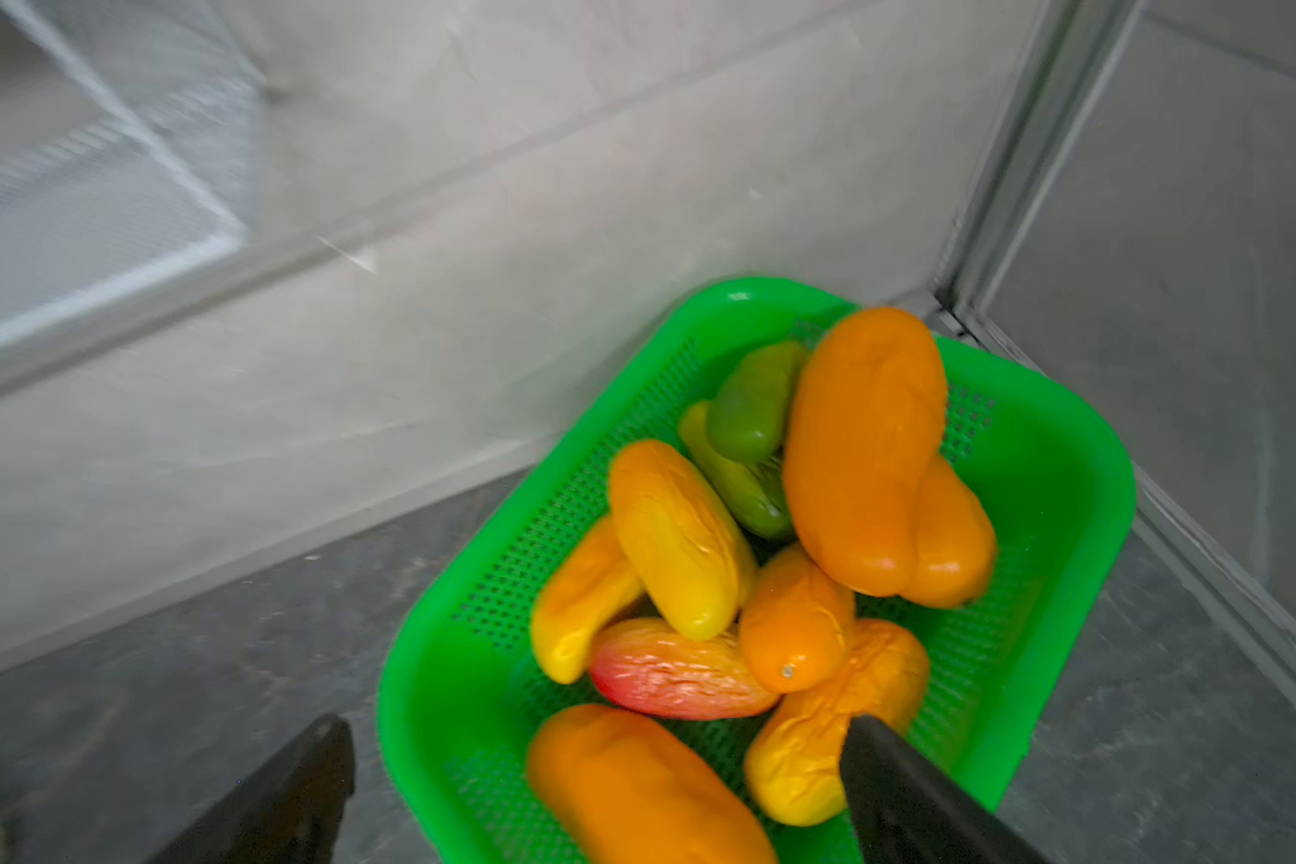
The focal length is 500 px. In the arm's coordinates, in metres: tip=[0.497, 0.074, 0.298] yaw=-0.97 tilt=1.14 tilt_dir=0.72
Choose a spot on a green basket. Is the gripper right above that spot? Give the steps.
Green basket: at (418, 661)
Spot straight below the gripper: (708, 820)
Gap right in the picture ≈ -0.157 m
Gap up in the picture ≈ 0.070 m
Picture right, in the arm's axes = (cos(yaw), sin(yaw)) = (cos(-0.97), sin(-0.97)) = (0.565, -0.825)
Picture up, in the arm's axes = (-sin(yaw), cos(yaw)) = (0.825, 0.565)
Move = gap right * picture right + gap up * picture up = -0.157 * (0.565, -0.825) + 0.070 * (0.825, 0.565) = (-0.031, 0.169) m
Target = tip + move = (0.497, 0.074) + (-0.031, 0.169) = (0.466, 0.243) m
Distance to move = sqrt((-0.031)^2 + 0.169^2) = 0.172 m
Lined up (within 0.02 m)? 0.172 >= 0.02, so no
